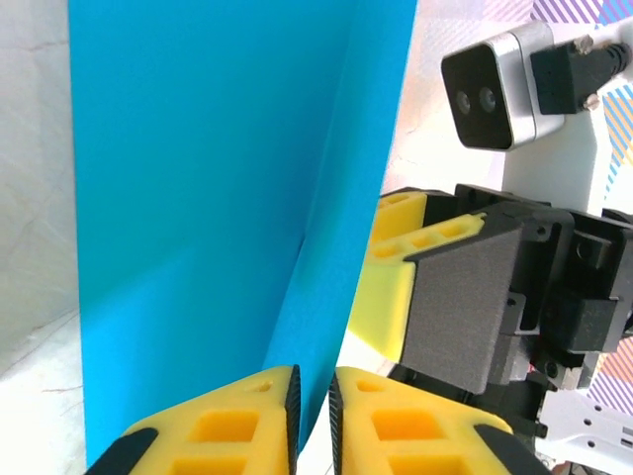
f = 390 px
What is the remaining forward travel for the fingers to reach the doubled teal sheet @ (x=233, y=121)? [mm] 47
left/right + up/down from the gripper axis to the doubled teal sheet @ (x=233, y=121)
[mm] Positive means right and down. [-23, -54]
